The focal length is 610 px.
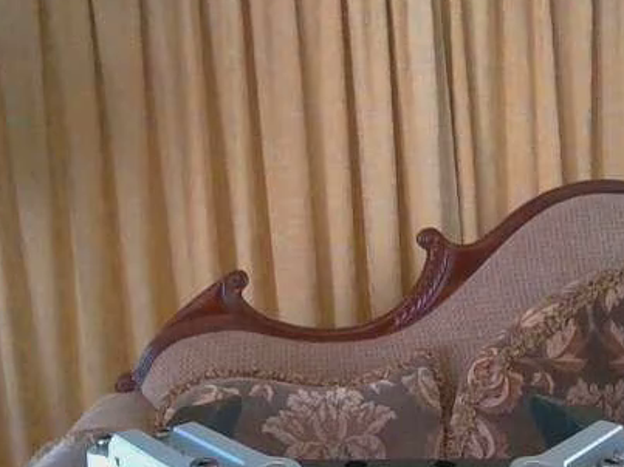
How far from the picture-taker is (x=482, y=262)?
1734mm

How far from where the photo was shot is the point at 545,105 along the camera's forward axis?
2.269m

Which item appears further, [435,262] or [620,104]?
[620,104]

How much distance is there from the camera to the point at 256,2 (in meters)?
2.191

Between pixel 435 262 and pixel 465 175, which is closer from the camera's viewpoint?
pixel 435 262

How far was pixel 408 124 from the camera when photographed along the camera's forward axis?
2199 millimetres

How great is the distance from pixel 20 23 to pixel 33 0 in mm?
88

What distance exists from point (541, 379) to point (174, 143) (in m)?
1.455

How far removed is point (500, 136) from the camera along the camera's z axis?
2.309 metres

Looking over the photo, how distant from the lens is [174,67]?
7.168 ft

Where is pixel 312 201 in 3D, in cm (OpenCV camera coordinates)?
(0.3, -11.3, 221.7)

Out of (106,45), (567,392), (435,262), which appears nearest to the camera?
(567,392)

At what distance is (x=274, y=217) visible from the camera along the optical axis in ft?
7.281

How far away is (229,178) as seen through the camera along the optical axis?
2209 mm

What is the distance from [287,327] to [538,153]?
4.053ft

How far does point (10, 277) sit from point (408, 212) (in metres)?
1.408

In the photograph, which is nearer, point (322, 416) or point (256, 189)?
point (322, 416)

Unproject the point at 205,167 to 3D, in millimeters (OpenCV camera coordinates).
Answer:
(-372, -229, 2194)

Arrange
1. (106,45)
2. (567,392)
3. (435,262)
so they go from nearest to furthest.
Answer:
1. (567,392)
2. (435,262)
3. (106,45)

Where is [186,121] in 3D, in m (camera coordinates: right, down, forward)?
(-0.434, -0.390, 2.190)

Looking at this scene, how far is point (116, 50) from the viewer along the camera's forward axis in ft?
7.131

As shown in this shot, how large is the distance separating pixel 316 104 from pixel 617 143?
117.3cm

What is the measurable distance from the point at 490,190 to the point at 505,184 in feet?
0.266
